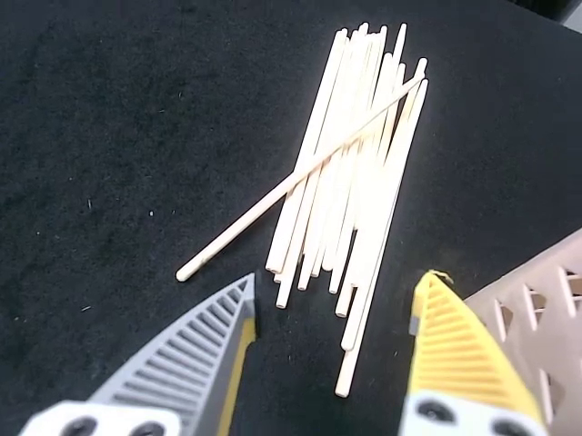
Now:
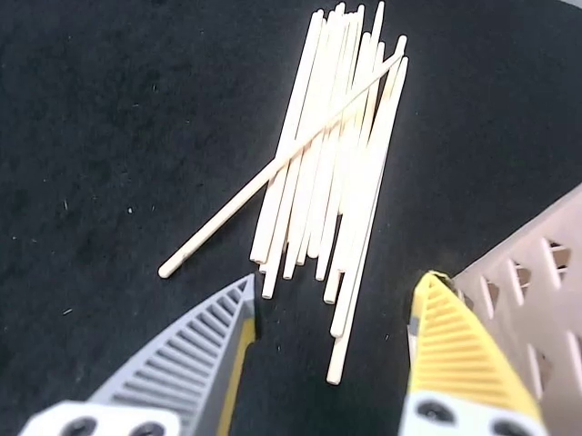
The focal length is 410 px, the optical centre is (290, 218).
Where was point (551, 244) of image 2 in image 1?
[567, 273]
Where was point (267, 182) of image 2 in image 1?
[286, 194]
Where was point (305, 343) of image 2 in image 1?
[315, 355]
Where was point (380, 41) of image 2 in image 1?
[401, 62]
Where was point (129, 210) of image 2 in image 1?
[150, 213]
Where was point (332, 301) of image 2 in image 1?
[344, 314]
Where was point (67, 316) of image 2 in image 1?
[85, 313]
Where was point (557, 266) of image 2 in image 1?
[573, 294]
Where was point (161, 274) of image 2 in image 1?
[178, 277]
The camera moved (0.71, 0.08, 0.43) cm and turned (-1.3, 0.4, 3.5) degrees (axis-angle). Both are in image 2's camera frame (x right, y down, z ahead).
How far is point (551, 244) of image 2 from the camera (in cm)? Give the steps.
Same point in image 1: (567, 273)
Lens distortion: small
Corrected for the turn = (567, 273) rotated by (1.3, -0.4, -3.5) degrees = (565, 247)
Parallax in x = 565 - 551 = 14 px
Pixels from centre = 565 - 290 = 275 px
Depth = (focal length × move right - pixels from centre × move ahead) / parallax = (410 × 0.71 - 275 × 0.43) / 14 = (291.1 - 118.25) / 14 = 172.85 / 14 = 12.3 cm
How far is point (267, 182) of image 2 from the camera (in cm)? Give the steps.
Same point in image 1: (286, 194)
Lens distortion: small
Corrected for the turn = (286, 194) rotated by (1.3, -0.4, -3.5) degrees = (281, 185)
Parallax in x = 281 - 267 = 14 px
Pixels from centre = 281 - 290 = -9 px
Depth = (focal length × move right - pixels from centre × move ahead) / parallax = (410 × 0.71 - (-9) × 0.43) / 14 = (291.1 - (-3.87)) / 14 = 294.97 / 14 = 21.1 cm
